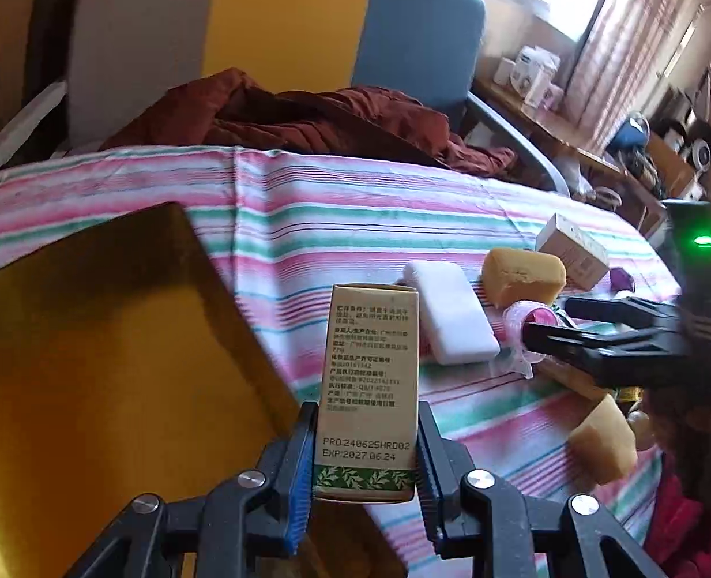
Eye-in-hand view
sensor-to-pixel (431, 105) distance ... 91.2 centimeters
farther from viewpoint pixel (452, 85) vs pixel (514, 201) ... pixel (452, 85)
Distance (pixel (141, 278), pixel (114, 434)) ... 12.2 centimeters
